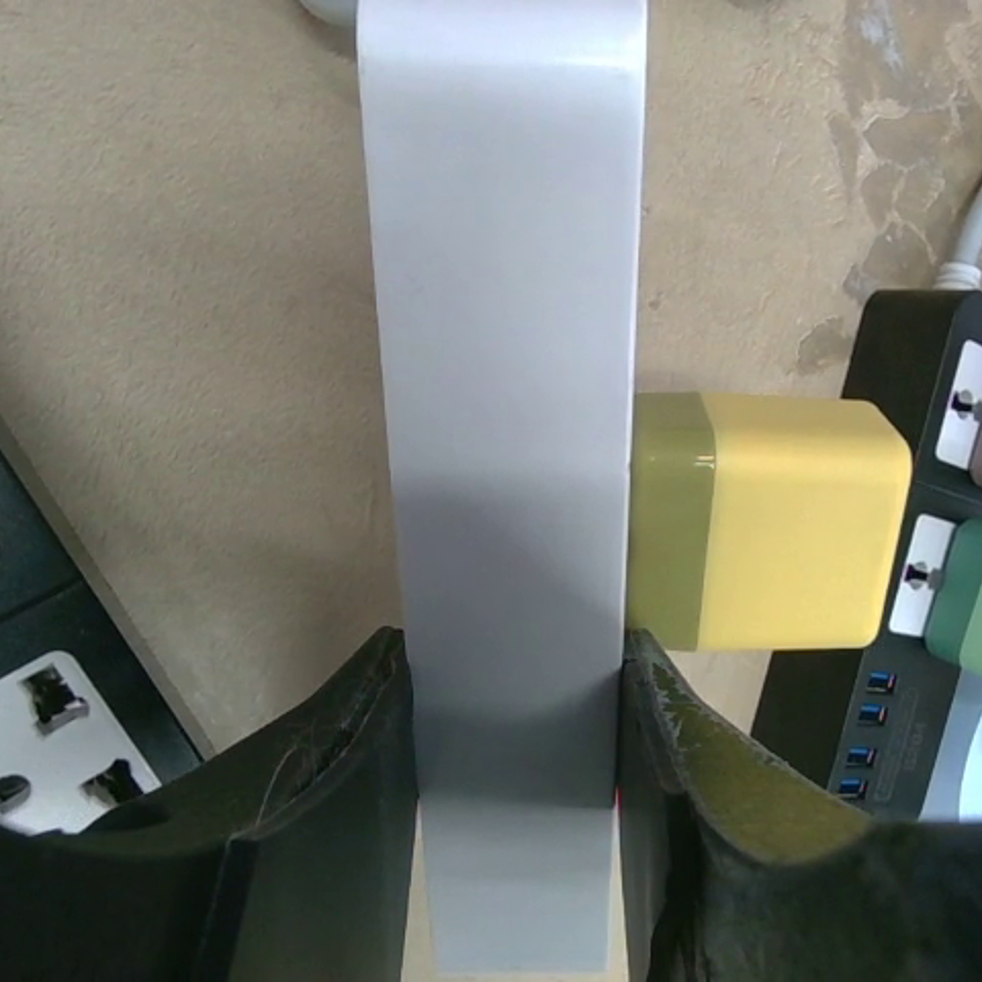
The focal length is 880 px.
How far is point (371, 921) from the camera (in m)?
0.098
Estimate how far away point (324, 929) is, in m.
0.081
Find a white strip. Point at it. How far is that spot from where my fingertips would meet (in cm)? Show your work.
Where the fingertips would meet: at (523, 648), depth: about 14.8 cm
White strip: at (504, 80), depth: about 9.0 cm
Forward = object depth - fingertip depth = 9.0 - 14.8 = -5.8 cm
Right of the fingertips: about 0.1 cm
Down from the fingertips: about -6.8 cm
Straight-line distance = sqrt(forward^2 + right^2 + down^2) = sqrt((-5.8)^2 + 0.1^2 + (-6.8)^2) = 8.9 cm
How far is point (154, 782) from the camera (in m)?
0.146
